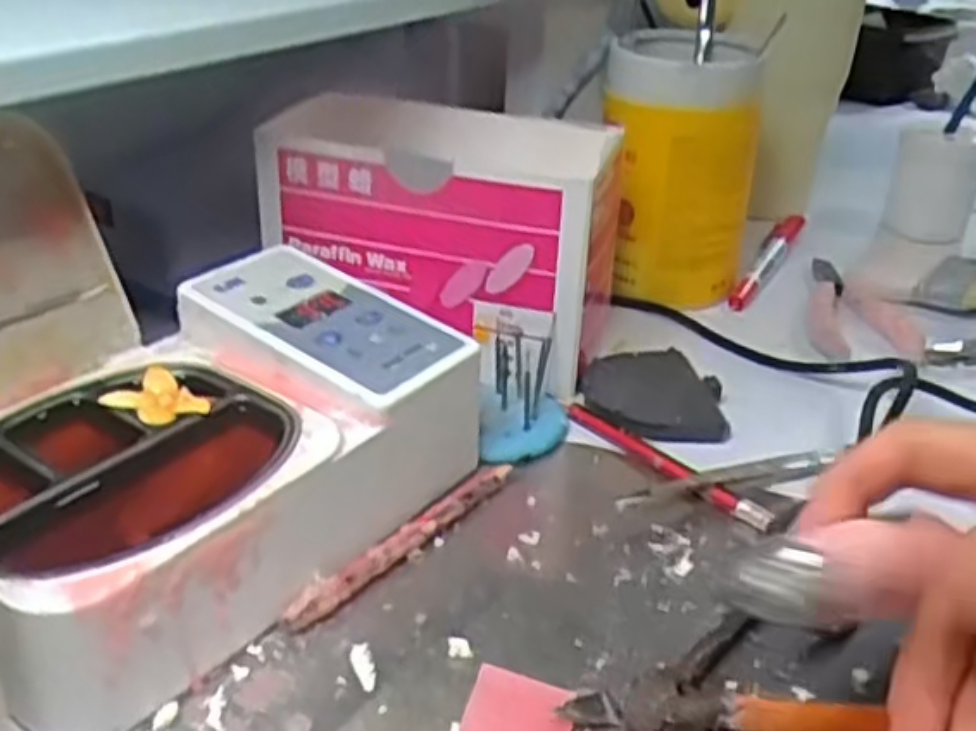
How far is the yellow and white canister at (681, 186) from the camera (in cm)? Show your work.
Edges: (688, 29), (678, 309)
True span parallel to the image plane ≈ 15.2 cm
Span in the image = √((688 − 678)² + (309 − 29)²) = 280 px
Focal length ≈ 1000 px
Distance from the camera = focal length × true span ÷ span in the image = 1000 × 15.2 ÷ 280 = 54.3 cm
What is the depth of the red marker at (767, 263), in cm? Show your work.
Edges: (796, 214), (734, 310)
True span parallel to the image plane ≈ 6.9 cm
Span in the image = √((796 − 734)² + (310 − 214)²) = 114 px
Distance from the camera = focal length × true span ÷ span in the image = 1000 × 6.9 ÷ 114 = 60.5 cm
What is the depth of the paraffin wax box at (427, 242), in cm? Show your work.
Edges: (260, 239), (616, 239)
True span parallel to the image plane ≈ 17.2 cm
Span in the image = 616 − 260 = 356 px
Distance from the camera = focal length × true span ÷ span in the image = 1000 × 17.2 ÷ 356 = 48.3 cm
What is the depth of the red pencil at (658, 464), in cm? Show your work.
Edges: (566, 410), (771, 524)
True span parallel to the image plane ≈ 9.6 cm
Span in the image = √((771 − 566)² + (524 − 410)²) = 235 px
Distance from the camera = focal length × true span ÷ span in the image = 1000 × 9.6 ÷ 235 = 40.9 cm
